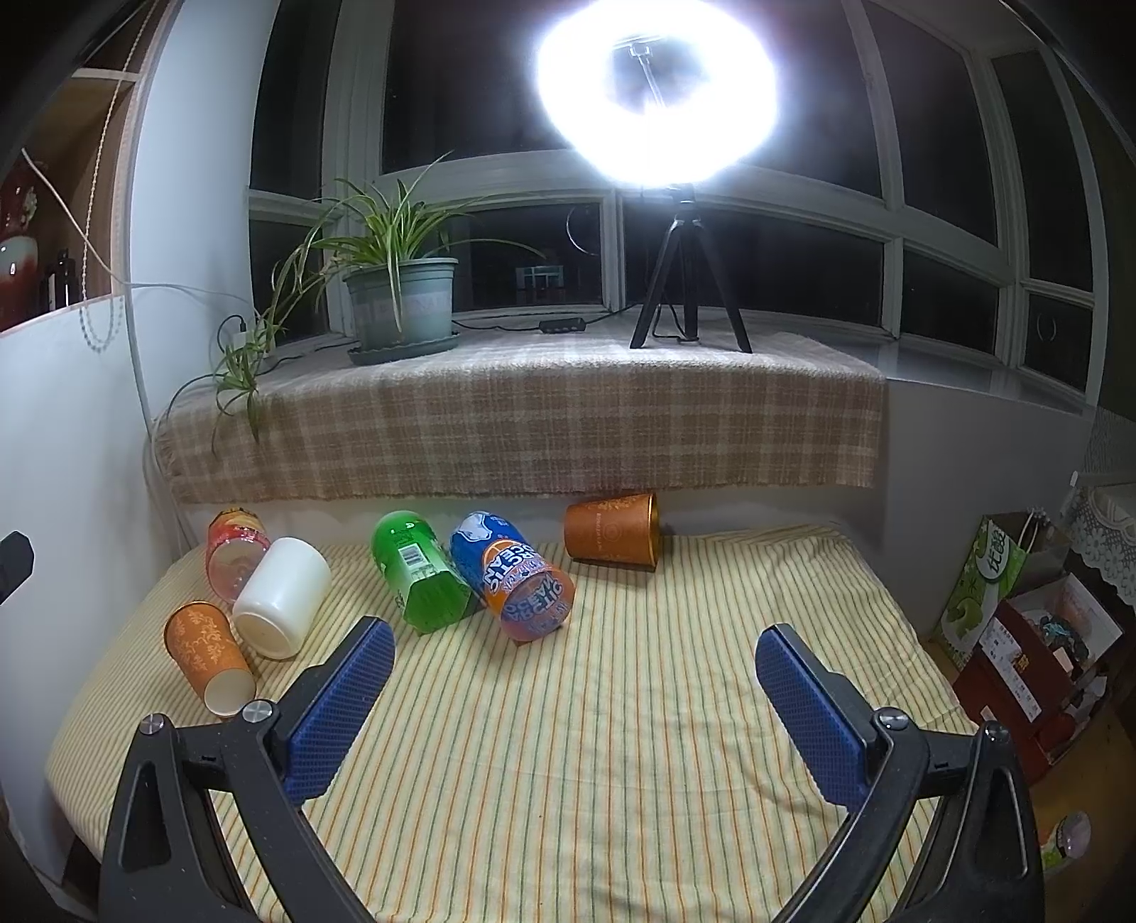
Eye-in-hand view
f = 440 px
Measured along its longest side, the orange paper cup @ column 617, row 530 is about 9 centimeters.
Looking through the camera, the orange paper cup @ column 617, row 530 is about 40 centimeters away.
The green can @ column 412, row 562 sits 34 centimeters from the camera.
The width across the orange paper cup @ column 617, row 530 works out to 6 centimeters.
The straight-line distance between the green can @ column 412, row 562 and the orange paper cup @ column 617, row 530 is 18 centimeters.
